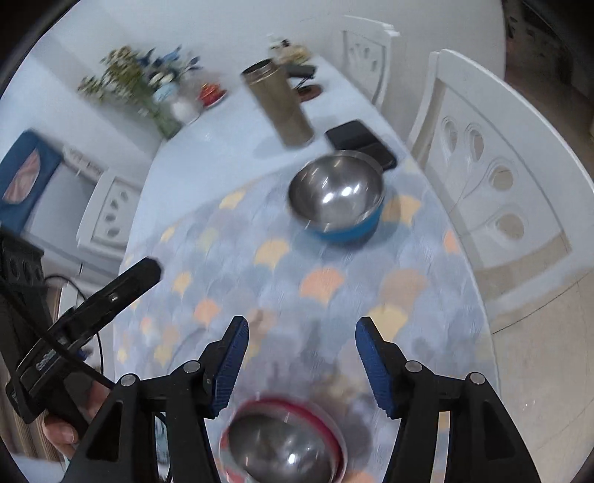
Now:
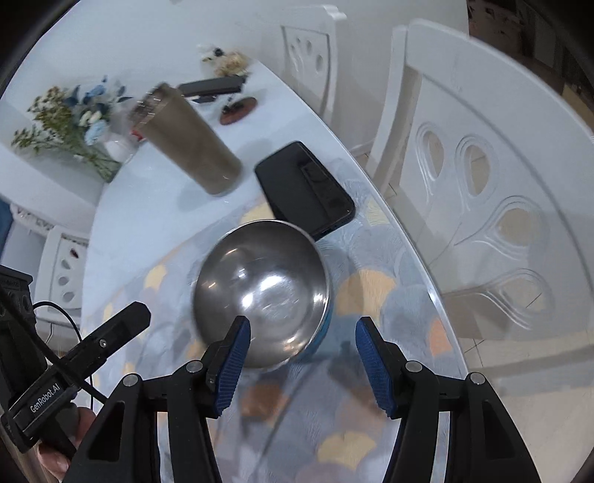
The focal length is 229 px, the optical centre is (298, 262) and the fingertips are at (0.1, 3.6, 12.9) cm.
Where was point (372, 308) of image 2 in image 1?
[406, 217]
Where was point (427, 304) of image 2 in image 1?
[442, 219]
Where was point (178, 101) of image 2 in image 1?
[280, 73]
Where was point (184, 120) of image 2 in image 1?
[281, 88]
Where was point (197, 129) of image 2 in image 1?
[291, 96]
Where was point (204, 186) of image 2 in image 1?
[284, 139]
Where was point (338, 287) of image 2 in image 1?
[384, 203]
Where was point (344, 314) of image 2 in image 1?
[387, 221]
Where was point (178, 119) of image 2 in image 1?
[278, 86]
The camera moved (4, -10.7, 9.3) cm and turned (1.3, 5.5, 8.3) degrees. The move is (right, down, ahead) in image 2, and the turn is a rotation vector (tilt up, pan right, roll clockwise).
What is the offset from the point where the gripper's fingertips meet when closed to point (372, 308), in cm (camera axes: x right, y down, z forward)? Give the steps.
In image 1: (406, 217)
Lens distortion: too large to triangulate
Estimated depth ~ 18.6 cm
Right of the camera ~ 6.3 cm
Down from the camera ~ 4.0 cm
From the fingertips = (right, down, depth) - fingertips = (6.3, 4.0, 18.6) - (0.1, 3.6, 12.9) = (6.2, 0.4, 5.7) cm
Between the fingers? no
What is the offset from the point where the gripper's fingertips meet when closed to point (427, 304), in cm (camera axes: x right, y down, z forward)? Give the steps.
In image 1: (442, 219)
Lens distortion: too large to triangulate
Estimated depth ~ 17.0 cm
Right of the camera ~ 10.9 cm
Down from the camera ~ 3.5 cm
From the fingertips = (right, down, depth) - fingertips = (10.9, 3.5, 17.0) - (0.1, 3.6, 12.9) = (10.8, -0.1, 4.1) cm
Between the fingers? no
